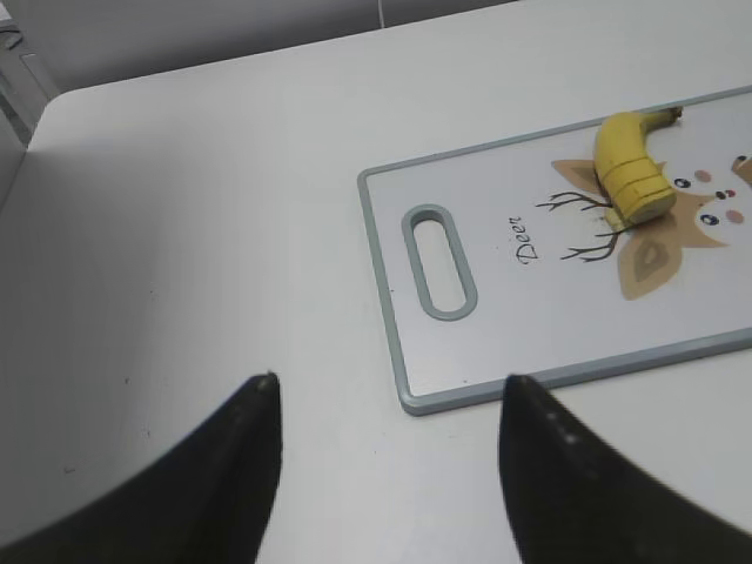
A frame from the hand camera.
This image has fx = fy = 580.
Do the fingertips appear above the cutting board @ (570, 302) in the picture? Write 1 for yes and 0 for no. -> 0
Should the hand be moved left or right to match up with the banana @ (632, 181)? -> right
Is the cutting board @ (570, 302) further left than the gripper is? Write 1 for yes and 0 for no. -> 0
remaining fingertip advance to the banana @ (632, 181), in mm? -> 303
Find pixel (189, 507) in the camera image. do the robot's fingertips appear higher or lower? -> higher
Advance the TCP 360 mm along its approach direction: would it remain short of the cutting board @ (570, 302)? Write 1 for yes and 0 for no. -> 0
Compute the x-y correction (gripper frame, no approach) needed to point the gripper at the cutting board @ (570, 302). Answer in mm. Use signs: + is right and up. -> [124, -87]
